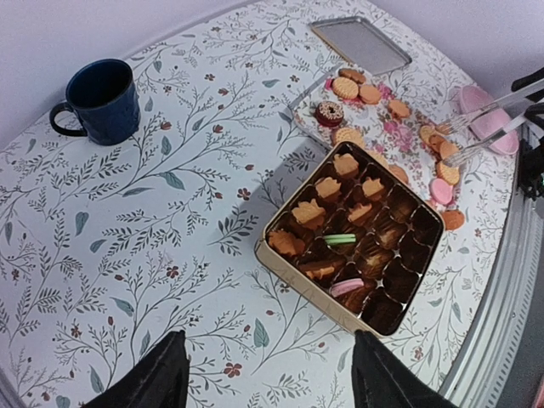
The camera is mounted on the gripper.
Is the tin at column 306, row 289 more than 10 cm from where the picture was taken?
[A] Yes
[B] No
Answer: A
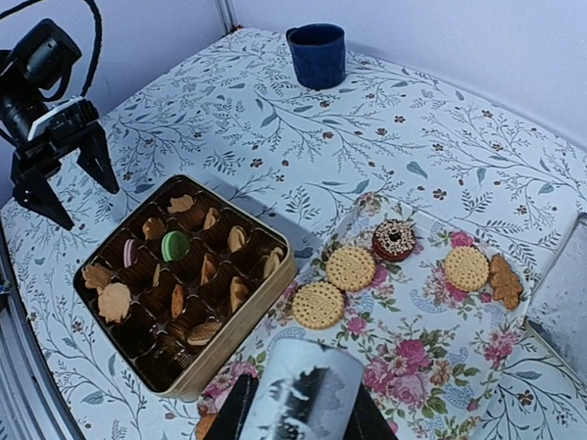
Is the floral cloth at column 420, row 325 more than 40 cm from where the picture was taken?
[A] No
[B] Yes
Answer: A
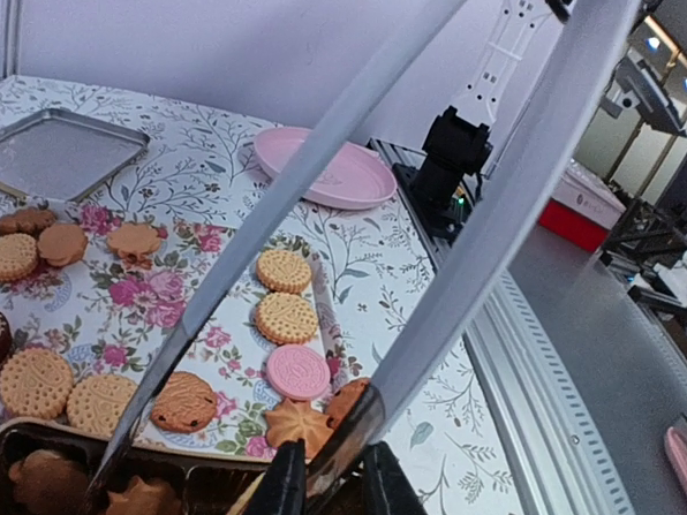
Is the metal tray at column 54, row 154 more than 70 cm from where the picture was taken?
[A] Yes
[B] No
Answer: B
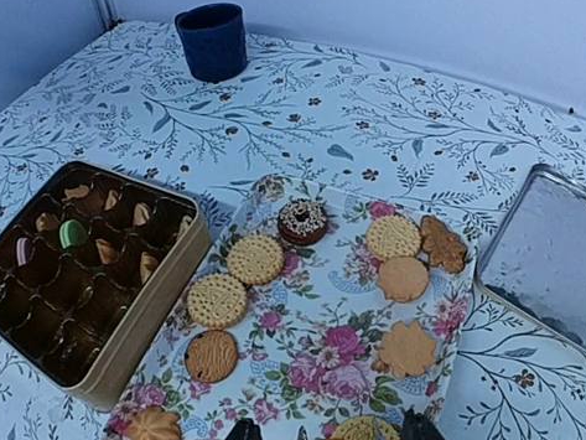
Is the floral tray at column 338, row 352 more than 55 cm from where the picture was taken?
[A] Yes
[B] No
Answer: B
